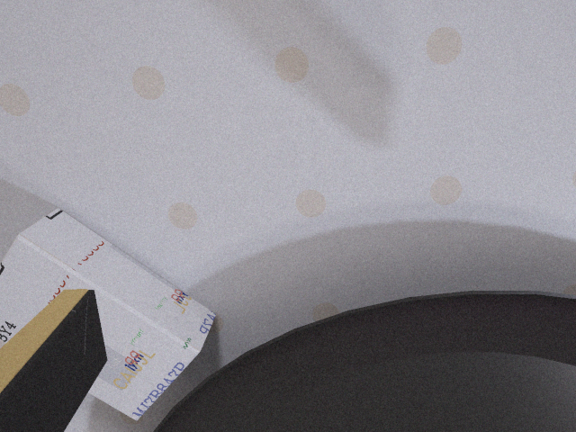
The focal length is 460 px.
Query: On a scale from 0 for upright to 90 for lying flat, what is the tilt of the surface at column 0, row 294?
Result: approx. 90 deg
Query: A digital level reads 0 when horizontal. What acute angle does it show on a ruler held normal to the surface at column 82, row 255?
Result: approx. 0 deg
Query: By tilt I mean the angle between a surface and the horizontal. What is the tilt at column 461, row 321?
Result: approx. 20 deg
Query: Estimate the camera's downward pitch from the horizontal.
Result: approx. 66 deg
